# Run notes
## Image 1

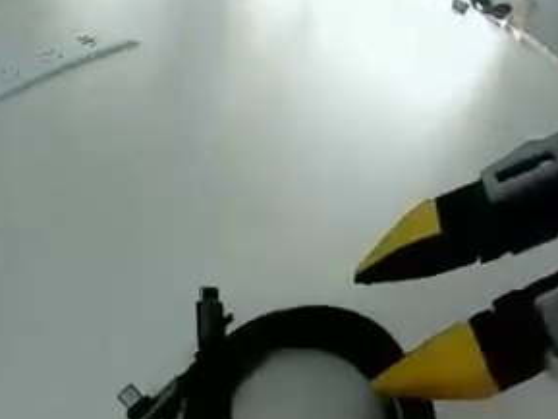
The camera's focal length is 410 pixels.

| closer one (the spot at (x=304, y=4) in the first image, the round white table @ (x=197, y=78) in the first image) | The round white table @ (x=197, y=78) in the first image |
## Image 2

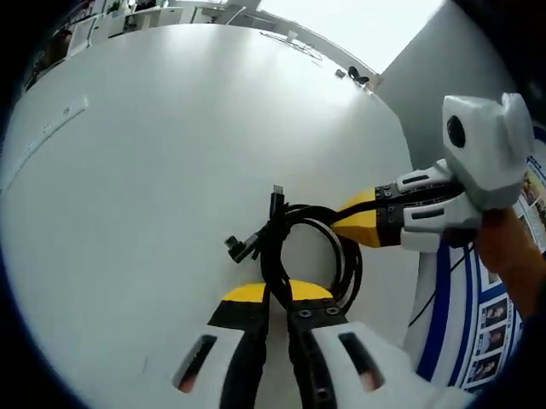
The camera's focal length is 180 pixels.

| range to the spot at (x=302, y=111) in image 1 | 310 mm |
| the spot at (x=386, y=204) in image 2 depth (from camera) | 142 mm |
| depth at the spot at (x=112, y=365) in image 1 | 144 mm |
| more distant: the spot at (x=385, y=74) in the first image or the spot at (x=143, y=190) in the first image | The spot at (x=385, y=74) in the first image |
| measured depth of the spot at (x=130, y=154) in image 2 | 127 mm |
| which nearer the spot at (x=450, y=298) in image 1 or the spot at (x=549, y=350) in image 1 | The spot at (x=549, y=350) in image 1 |
